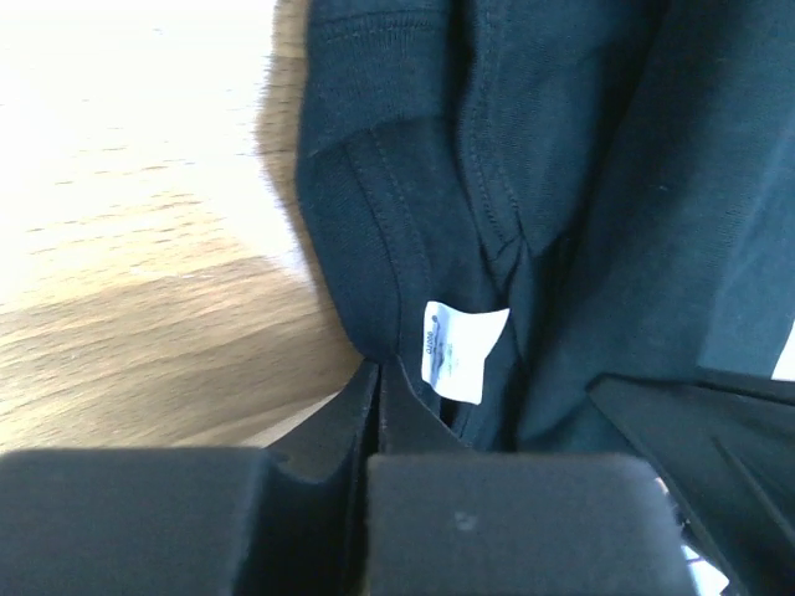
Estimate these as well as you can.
Input: Gripper pointing at the white neck label @ (462, 350) with under 0.05 metres of offset from its axis?
Output: Yes
Input: Is the collar @ (354, 267) less than 0.021 metres away from the gripper tips or not?
Output: No
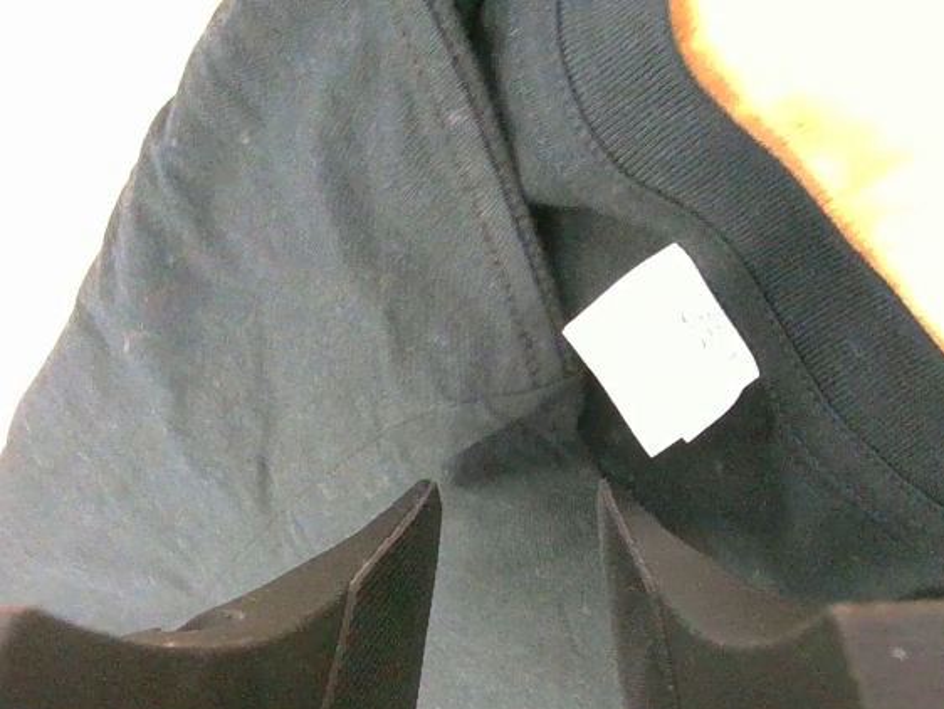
Input: Gripper pointing at the white neck label @ (659, 351) with under 0.03 metres of offset from its axis?
Output: No
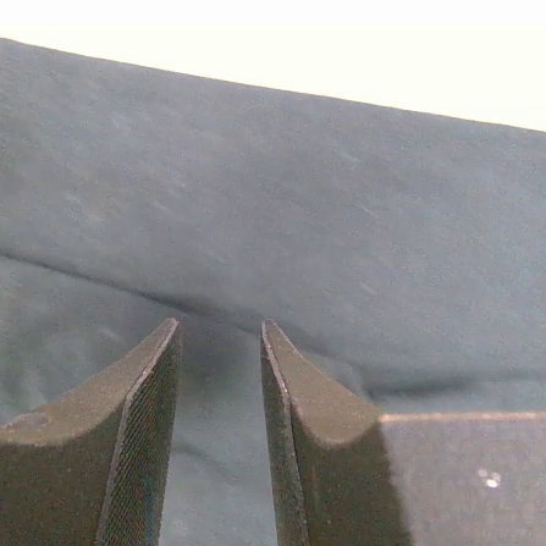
Input: Gripper pointing at the dark cloth @ (271, 182) with under 0.008 metres of offset from its axis?
Output: No
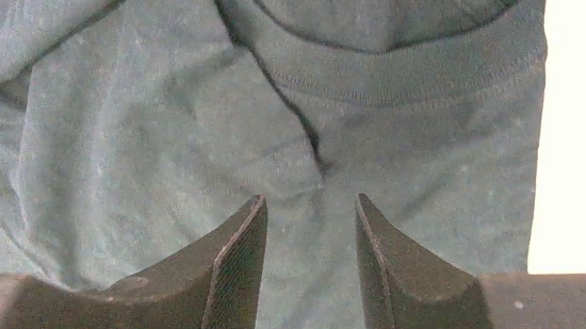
Input: Gripper pointing at the ribbed collar @ (407, 78) with under 0.03 metres of offset from its axis?
Output: No
